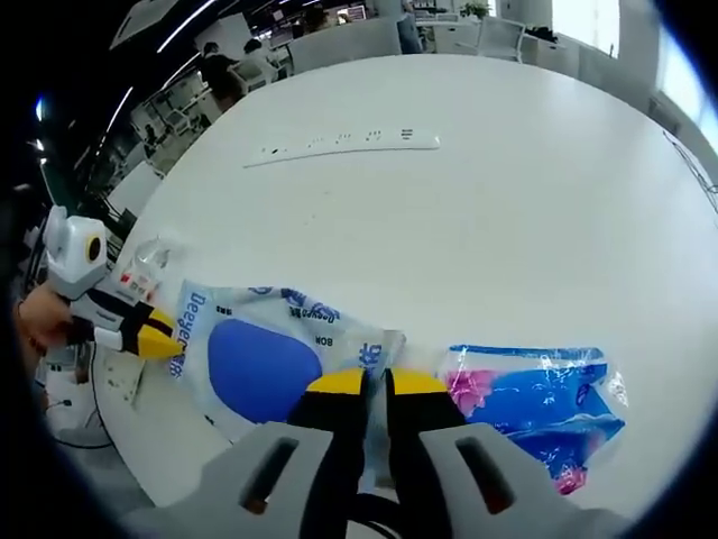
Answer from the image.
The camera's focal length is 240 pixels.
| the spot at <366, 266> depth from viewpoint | 18 centimeters |
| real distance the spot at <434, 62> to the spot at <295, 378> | 72 centimeters |
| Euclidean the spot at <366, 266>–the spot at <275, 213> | 13 centimeters |
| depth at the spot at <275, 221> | 23 centimeters |
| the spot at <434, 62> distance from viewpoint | 45 centimeters |
